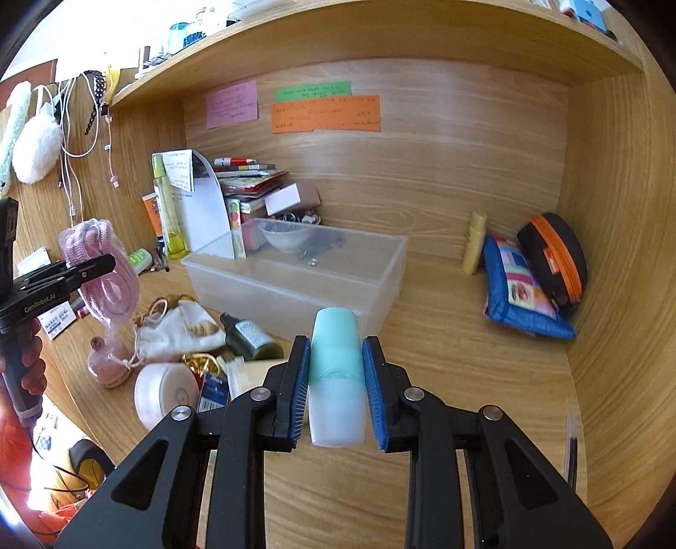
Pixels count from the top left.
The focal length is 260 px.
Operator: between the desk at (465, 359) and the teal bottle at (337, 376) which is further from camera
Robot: I think the desk.
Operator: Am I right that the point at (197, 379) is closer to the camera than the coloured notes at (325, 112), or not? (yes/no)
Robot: Yes
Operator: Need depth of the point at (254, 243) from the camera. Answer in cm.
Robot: Maybe 44.8 cm.
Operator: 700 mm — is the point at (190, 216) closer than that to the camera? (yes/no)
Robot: Yes
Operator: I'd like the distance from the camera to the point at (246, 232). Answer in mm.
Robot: Approximately 417 mm.
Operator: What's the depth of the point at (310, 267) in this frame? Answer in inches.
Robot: It's 16.4 in away.
